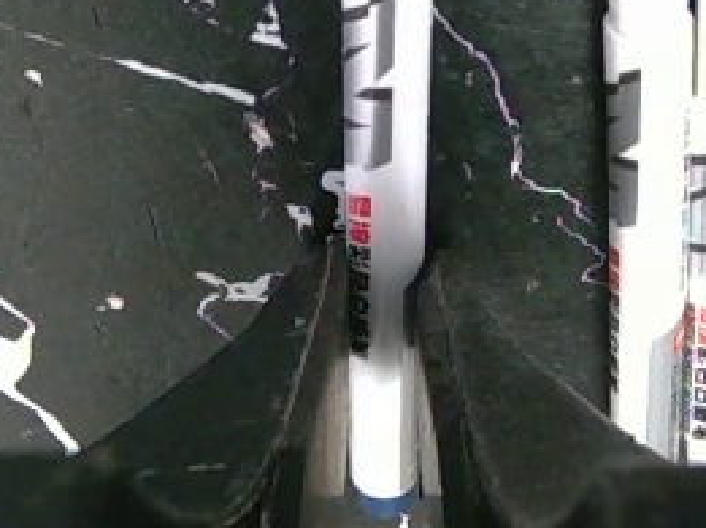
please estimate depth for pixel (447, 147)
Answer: Around 13.5 centimeters
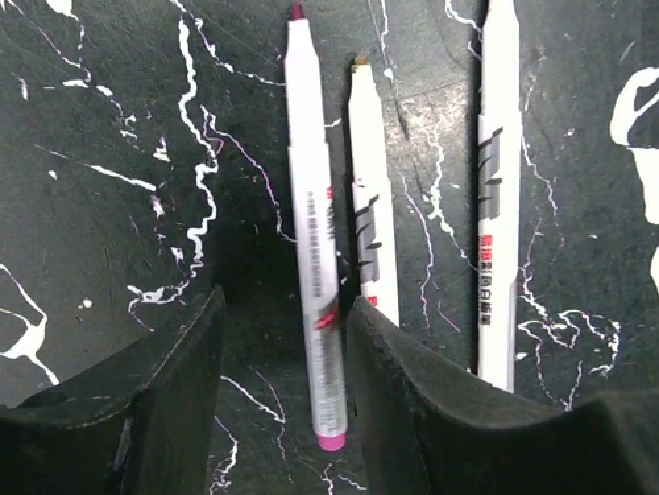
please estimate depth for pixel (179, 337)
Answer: Around 10.5 centimeters
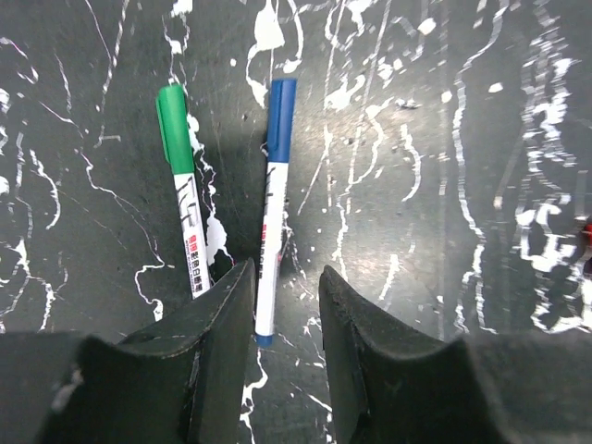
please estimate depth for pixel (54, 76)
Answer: Around 17.5 centimeters
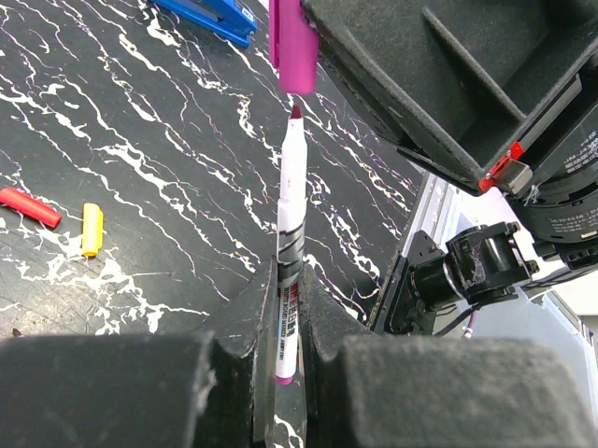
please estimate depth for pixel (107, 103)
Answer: Around 35.3 centimeters
